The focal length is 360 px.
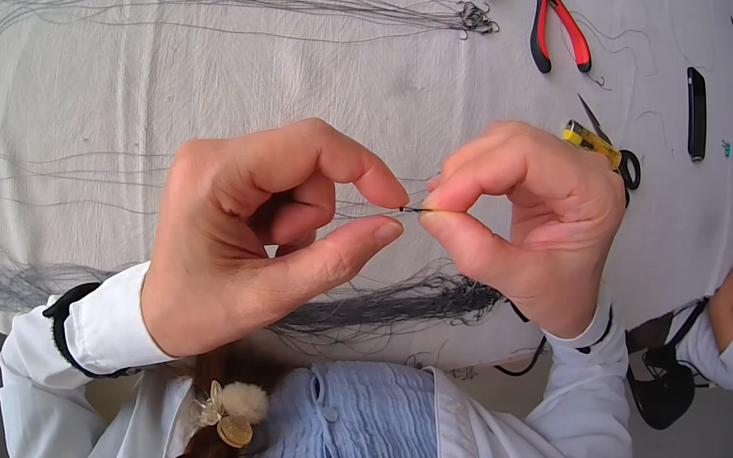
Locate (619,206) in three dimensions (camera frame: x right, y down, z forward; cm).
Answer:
(9.6, -0.6, 11.0)

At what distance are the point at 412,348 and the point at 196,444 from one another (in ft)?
0.656

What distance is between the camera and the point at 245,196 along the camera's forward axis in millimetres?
102

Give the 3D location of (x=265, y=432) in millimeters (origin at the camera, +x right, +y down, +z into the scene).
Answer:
(-59, 129, 188)

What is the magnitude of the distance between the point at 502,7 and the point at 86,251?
0.395 m

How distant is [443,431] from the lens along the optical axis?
193 millimetres

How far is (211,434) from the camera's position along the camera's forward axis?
0.498 feet

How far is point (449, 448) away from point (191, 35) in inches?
12.40

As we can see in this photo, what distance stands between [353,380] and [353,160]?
175 mm

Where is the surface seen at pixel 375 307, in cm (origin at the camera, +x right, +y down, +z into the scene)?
(0.8, 6.2, 27.7)

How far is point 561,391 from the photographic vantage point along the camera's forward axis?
0.846 ft

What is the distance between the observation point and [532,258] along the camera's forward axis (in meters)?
0.124

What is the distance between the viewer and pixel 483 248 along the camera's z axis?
0.398ft

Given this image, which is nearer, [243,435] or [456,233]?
[456,233]

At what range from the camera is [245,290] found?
0.112 meters

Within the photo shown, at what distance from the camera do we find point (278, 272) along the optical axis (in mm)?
115

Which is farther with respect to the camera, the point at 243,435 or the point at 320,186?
the point at 243,435

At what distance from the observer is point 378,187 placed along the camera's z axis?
118 millimetres

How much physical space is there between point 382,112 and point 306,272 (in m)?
0.161

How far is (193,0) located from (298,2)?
77mm
